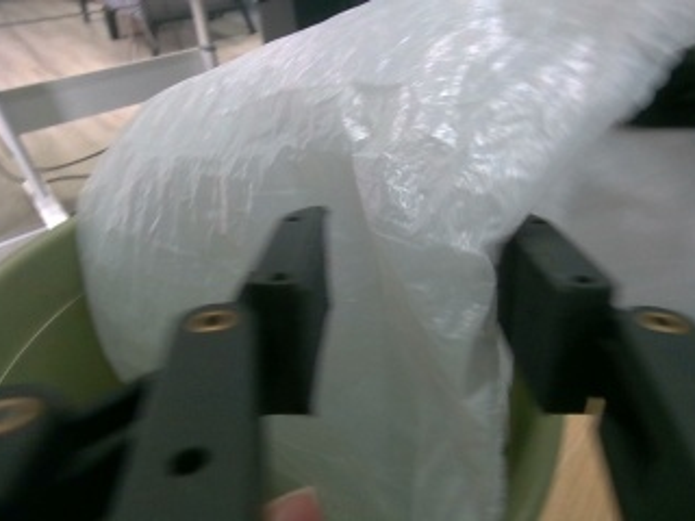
From where the picture was taken, the point at (16, 57) is about 2.93 m away.
The scene depth at the point at (57, 96) is 1.62 m.
Along the camera's viewing axis, the point at (51, 168) is 1.93 m out.
The camera's distance to the point at (127, 27) is greater than its distance to the point at (66, 79) by 1.59 m.
The distance from the point at (127, 27) to the point at (16, 57) is 0.67 m.
